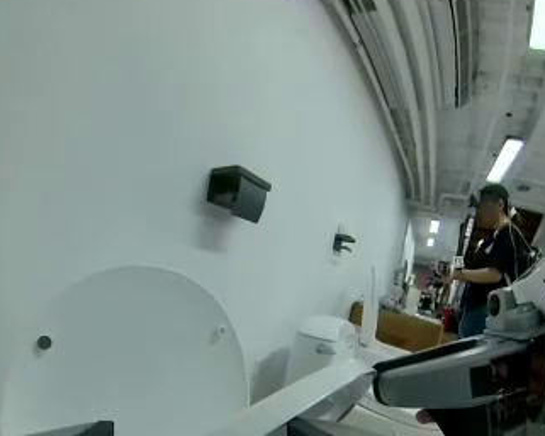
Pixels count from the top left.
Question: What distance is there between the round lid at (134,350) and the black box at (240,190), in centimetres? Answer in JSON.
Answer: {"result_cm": 52.8}

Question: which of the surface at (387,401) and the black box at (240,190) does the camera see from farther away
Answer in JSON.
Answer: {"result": "black box at (240,190)"}

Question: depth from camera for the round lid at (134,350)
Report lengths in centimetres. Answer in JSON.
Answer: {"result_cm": 25.5}

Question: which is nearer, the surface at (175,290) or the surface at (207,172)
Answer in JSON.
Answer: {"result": "surface at (175,290)"}

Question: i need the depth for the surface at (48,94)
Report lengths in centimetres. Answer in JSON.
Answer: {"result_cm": 38.6}

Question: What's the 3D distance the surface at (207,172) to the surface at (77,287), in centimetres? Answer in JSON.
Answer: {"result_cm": 57.3}

